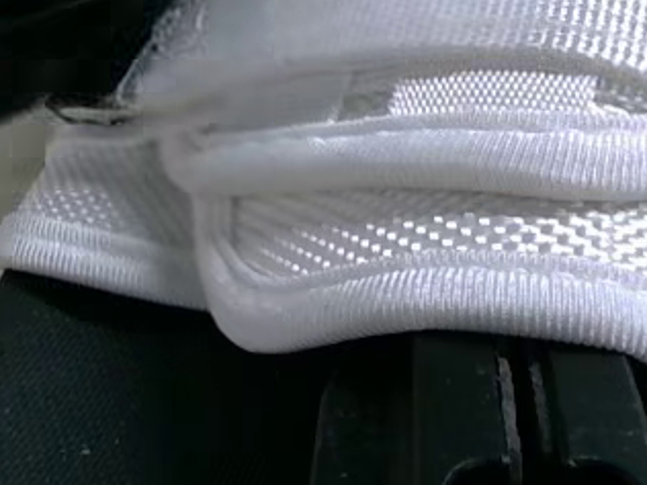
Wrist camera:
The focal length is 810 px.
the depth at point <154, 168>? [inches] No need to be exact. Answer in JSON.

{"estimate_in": 4}

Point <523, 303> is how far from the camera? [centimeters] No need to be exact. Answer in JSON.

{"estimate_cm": 6}

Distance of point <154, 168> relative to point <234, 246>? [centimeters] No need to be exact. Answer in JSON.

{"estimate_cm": 3}

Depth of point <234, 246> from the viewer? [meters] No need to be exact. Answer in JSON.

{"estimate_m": 0.08}

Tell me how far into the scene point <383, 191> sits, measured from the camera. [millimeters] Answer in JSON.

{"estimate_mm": 72}

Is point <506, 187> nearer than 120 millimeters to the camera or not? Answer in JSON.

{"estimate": true}

